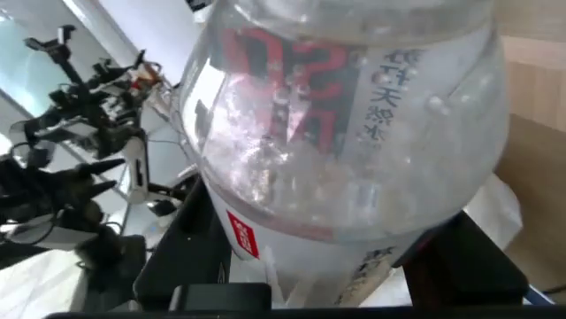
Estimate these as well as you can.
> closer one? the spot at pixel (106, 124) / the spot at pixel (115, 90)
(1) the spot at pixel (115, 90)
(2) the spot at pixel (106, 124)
2
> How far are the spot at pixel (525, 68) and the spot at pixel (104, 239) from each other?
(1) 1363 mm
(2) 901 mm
2
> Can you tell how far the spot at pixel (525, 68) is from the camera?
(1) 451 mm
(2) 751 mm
1
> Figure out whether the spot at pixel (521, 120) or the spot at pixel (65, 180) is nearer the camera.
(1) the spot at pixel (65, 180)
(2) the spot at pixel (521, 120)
2
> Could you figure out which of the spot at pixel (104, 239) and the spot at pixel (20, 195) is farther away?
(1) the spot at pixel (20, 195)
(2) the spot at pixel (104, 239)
2
